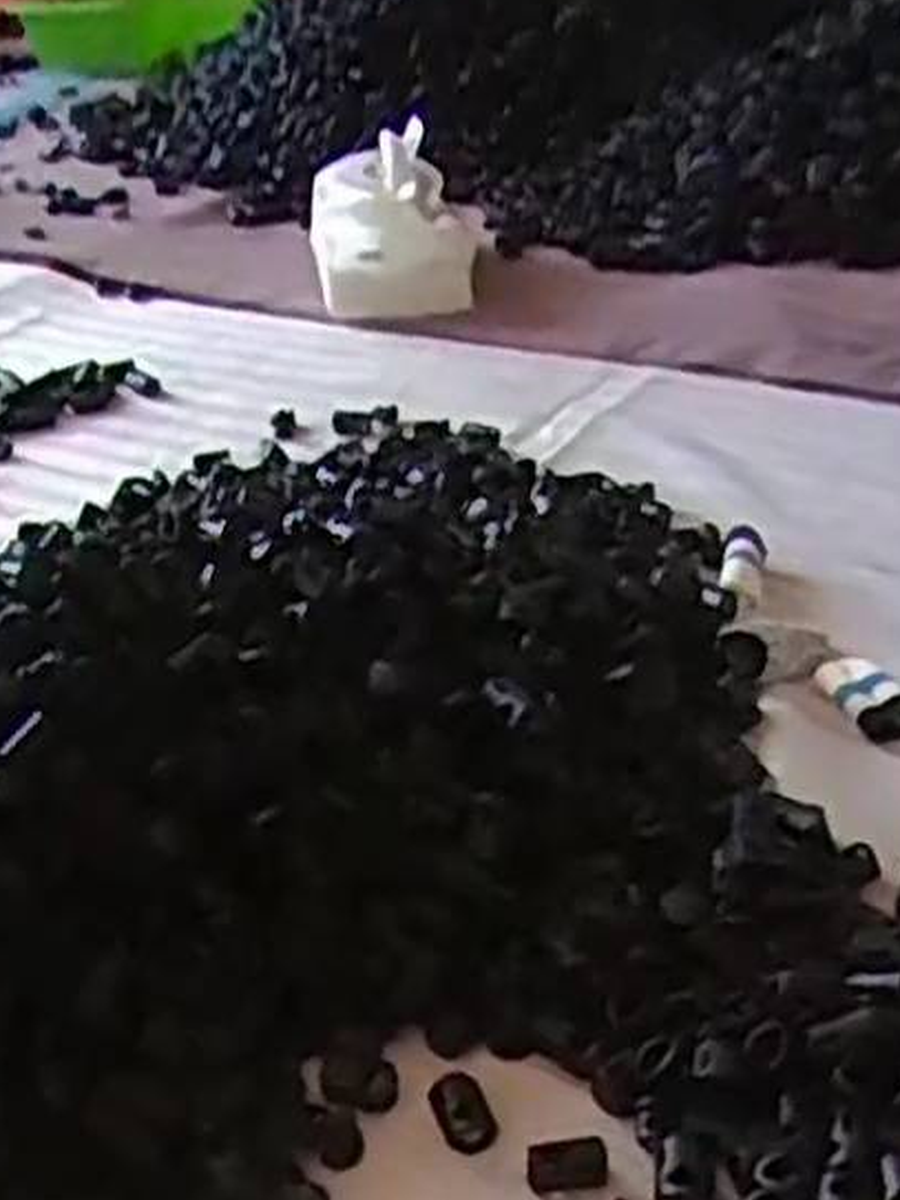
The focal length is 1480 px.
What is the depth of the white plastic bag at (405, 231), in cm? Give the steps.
Edge pixels: (413, 116), (413, 320)
True size ≈ 12.1 cm
Apparent size = 320 − 116 = 204 px
Distance = focal length × true size / apparent size = 1480 × 12.1 / 204 = 87.8 cm
